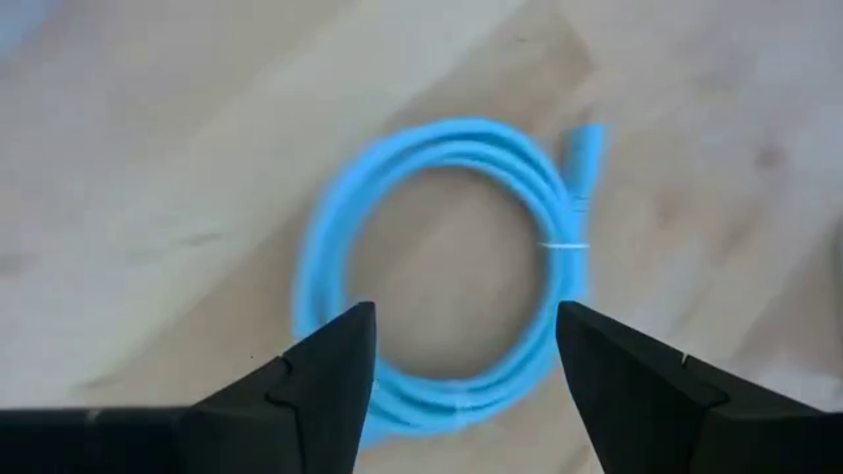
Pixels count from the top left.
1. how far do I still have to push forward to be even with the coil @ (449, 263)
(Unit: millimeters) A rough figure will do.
83 millimeters.
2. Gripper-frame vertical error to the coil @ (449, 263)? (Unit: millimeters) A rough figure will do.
Down by 20 millimeters.
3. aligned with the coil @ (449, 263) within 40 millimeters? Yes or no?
Yes.
